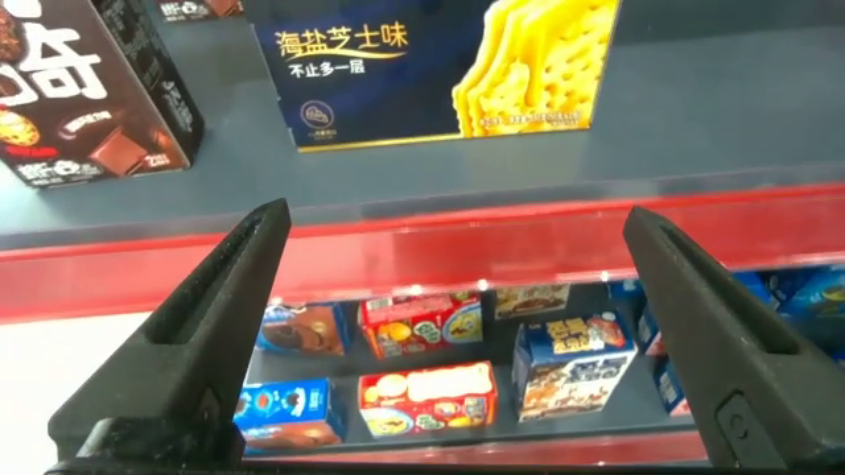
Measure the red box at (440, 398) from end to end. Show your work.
Real size: about 14.2 cm
Edges: (360, 407), (495, 392)
Size in pixels = sqrt((495 - 360)^2 + (407 - 392)^2) = 136 px
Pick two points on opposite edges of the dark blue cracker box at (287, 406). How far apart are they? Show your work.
Real size: about 7.5 cm
Edges: (286, 381), (291, 447)
Size in pixels = sqrt((291 - 286)^2 + (447 - 381)^2) = 66 px
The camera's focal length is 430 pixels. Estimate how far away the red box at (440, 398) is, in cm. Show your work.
Depth = focal length * real size / size in pixels = 430 * 14.2 / 136 = 44.9 cm
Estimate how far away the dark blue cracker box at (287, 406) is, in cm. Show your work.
Depth = focal length * real size / size in pixels = 430 * 7.5 / 66 = 48.9 cm
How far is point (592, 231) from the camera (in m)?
0.208
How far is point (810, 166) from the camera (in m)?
0.211
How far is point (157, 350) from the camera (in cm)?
7.6
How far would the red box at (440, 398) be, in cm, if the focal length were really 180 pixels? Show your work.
Depth = focal length * real size / size in pixels = 180 * 14.2 / 136 = 18.8 cm
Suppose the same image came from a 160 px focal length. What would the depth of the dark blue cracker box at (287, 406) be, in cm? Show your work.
Depth = focal length * real size / size in pixels = 160 * 7.5 / 66 = 18.2 cm
